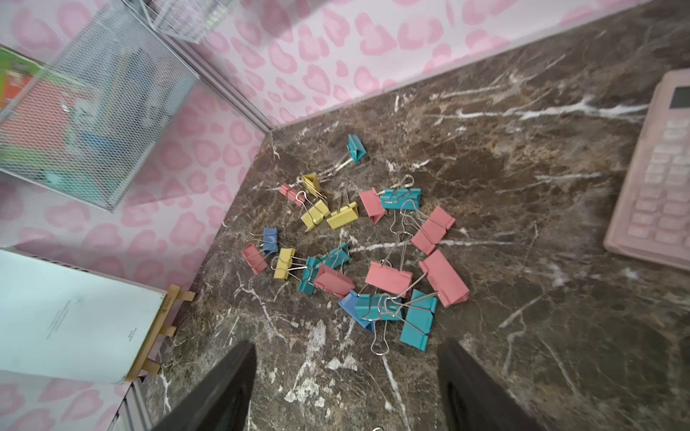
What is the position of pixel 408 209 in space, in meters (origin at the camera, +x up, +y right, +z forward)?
(0.009, 0.089, 0.324)

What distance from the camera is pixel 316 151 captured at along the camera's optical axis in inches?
21.45

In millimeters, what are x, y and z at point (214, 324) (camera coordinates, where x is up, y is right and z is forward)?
(-205, -261, 492)

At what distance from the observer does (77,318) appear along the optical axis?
0.461 meters

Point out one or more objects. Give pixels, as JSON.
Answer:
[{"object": "pink calculator", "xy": [660, 179]}]

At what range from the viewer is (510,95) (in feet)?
1.021

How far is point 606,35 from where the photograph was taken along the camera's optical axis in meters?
0.271

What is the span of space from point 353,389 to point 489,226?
0.227m

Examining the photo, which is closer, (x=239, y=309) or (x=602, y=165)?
(x=602, y=165)

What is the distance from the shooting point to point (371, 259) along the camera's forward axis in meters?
0.334

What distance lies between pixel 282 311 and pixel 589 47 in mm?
515

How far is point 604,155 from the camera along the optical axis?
0.225 meters

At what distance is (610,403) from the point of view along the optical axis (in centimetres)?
16.5

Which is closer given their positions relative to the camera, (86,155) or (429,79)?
(429,79)

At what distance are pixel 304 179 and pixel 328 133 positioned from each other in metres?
0.162

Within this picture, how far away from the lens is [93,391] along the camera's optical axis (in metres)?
0.547

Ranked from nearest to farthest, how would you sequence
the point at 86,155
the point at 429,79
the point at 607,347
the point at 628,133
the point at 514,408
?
the point at 514,408 → the point at 607,347 → the point at 628,133 → the point at 429,79 → the point at 86,155

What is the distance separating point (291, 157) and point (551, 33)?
1.644 ft
